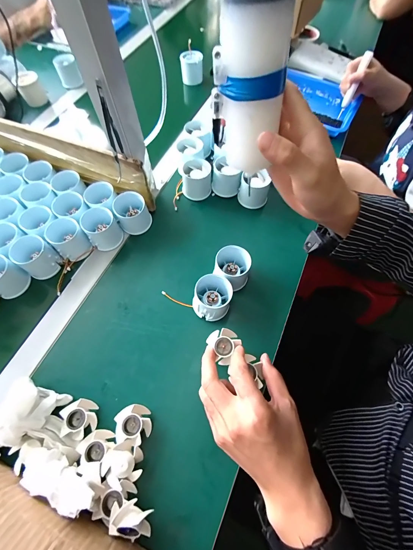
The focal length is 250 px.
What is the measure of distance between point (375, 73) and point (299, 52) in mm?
240

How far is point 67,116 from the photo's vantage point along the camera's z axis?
0.707 metres

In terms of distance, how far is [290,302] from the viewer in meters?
0.410

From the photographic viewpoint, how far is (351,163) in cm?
41.9

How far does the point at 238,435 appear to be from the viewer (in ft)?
0.808

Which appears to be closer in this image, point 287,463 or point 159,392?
point 287,463

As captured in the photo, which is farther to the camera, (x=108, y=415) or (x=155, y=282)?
(x=155, y=282)

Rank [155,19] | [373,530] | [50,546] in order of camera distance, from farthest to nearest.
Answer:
[155,19]
[373,530]
[50,546]

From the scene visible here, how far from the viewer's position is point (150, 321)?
38.0cm

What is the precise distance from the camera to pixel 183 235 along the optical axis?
0.457 metres

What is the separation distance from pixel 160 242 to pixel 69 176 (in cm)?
20.7

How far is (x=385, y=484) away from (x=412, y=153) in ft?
1.771

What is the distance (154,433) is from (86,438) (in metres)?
0.080

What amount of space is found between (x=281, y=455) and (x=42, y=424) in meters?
0.278

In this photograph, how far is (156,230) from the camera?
45.7 centimetres

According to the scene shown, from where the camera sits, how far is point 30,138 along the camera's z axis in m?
0.439

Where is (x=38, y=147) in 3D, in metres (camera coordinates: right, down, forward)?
(-0.299, -0.227, 0.450)

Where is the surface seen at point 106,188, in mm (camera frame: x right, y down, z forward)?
(-177, -152, 447)

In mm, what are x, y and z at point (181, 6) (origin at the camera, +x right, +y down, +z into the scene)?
(-94, -1023, 962)

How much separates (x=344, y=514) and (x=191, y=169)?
0.614 m

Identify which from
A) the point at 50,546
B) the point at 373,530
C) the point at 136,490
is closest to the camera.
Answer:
the point at 50,546

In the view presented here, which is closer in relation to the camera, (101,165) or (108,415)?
(108,415)

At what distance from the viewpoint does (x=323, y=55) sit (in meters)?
0.681
